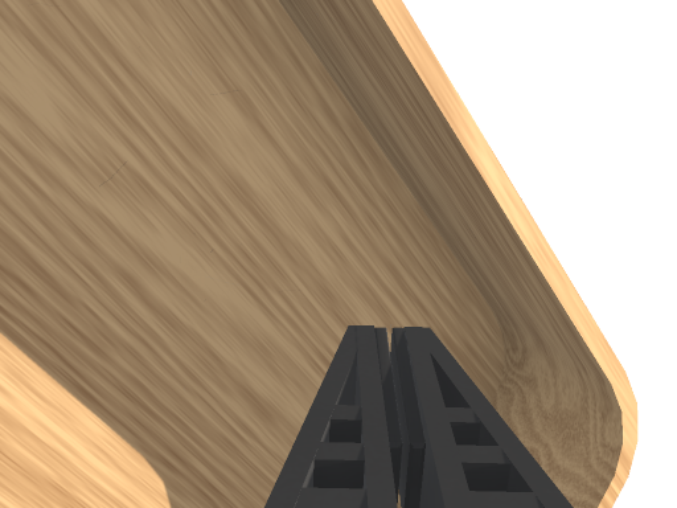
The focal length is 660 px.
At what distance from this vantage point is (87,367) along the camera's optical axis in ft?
0.703

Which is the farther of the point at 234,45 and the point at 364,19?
the point at 234,45

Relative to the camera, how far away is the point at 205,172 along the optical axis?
0.211 meters

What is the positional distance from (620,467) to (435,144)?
0.122 m

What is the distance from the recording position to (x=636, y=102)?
0.861ft

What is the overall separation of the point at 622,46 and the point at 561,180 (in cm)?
5.5

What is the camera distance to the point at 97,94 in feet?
0.638

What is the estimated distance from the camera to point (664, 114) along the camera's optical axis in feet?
0.881

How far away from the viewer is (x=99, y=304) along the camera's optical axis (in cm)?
21.1

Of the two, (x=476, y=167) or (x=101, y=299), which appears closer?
(x=476, y=167)

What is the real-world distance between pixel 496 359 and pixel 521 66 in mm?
115

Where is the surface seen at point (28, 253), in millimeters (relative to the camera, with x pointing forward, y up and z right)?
(200, 0, -94)

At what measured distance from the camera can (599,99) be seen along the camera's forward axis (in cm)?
25.6

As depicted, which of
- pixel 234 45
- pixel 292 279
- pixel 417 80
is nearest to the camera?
pixel 417 80

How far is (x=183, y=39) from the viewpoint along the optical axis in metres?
0.198

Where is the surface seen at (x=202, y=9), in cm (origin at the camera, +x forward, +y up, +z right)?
(19.8, 7.4, -4.1)

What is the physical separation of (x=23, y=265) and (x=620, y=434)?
19.3 cm
